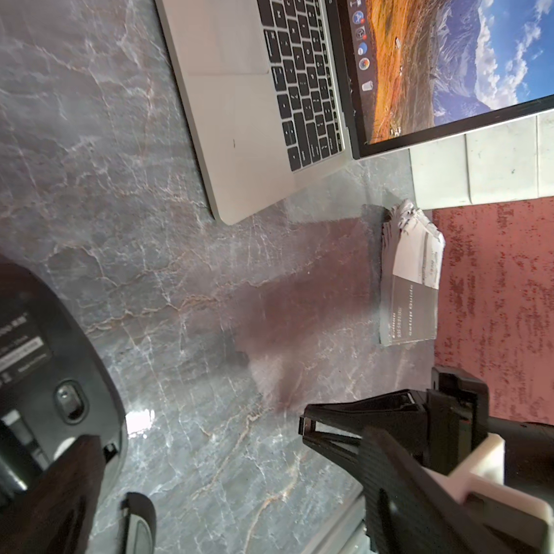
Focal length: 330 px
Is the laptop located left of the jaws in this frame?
No.
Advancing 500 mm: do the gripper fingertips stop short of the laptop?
No.
